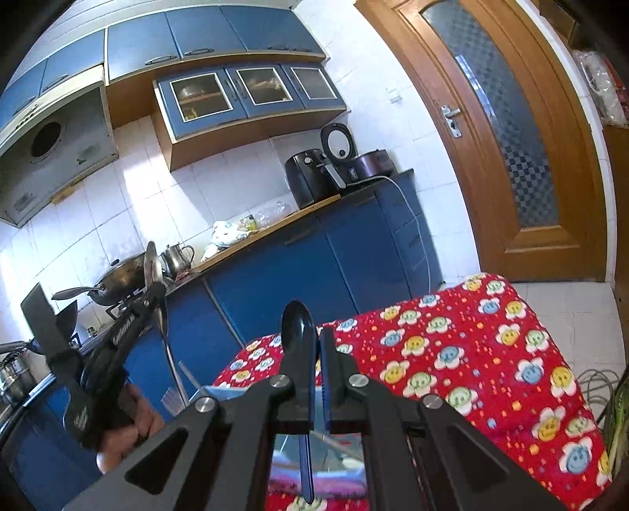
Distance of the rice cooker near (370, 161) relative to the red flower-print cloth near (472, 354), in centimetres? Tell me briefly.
That's roughly 119.7 cm.
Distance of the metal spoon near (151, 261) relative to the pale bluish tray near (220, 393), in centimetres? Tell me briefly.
That's roughly 16.6 cm.
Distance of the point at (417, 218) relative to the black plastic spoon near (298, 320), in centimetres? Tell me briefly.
That's roughly 135.1 cm.
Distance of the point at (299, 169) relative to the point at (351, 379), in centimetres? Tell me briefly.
That's roughly 116.2 cm.
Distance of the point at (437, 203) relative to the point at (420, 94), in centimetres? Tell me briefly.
That's roughly 64.7 cm.
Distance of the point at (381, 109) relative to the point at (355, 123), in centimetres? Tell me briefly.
That's roughly 21.9 cm.
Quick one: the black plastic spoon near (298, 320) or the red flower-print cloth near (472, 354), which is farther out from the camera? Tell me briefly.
It would be the red flower-print cloth.
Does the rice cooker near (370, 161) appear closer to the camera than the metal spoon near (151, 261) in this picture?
no
